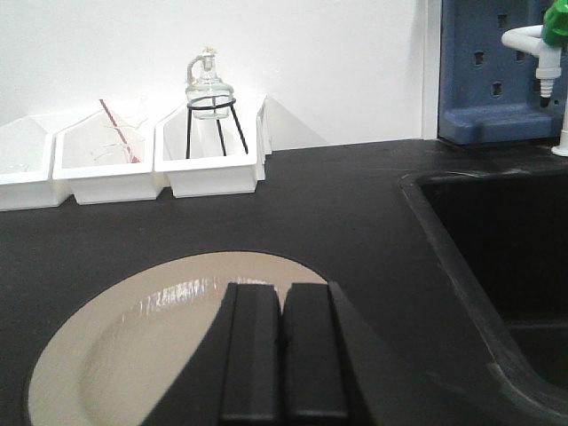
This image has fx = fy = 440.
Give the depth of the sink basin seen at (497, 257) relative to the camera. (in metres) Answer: approximately 0.699 metres
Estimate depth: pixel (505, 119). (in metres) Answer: approximately 0.739 metres
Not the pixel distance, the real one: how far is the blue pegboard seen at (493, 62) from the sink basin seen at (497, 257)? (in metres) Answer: approximately 0.339 metres
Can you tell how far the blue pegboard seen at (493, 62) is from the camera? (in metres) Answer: approximately 0.769 metres
